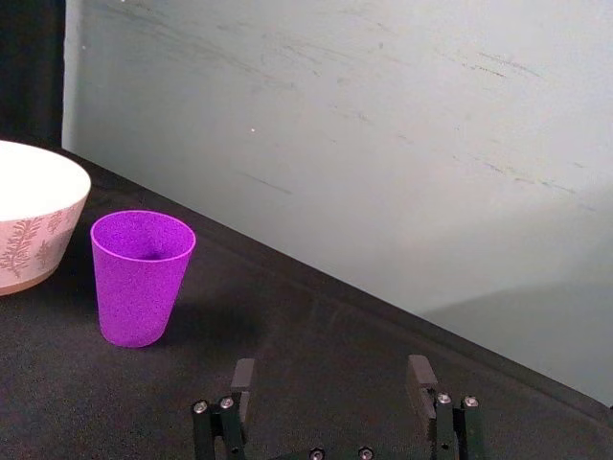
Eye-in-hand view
1. how big is the cup lengthwise
Give it in mm. Just the number.
97
2. What's the z-distance of the cup from the camera, in mm? Just the number.
294
